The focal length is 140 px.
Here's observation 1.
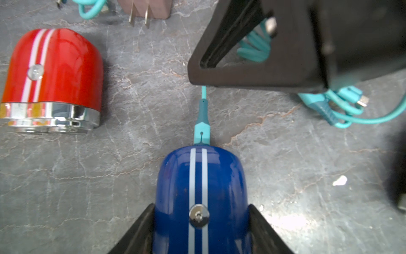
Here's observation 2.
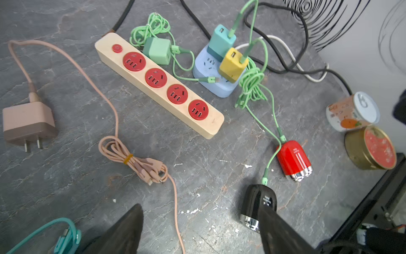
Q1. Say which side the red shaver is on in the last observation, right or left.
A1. right

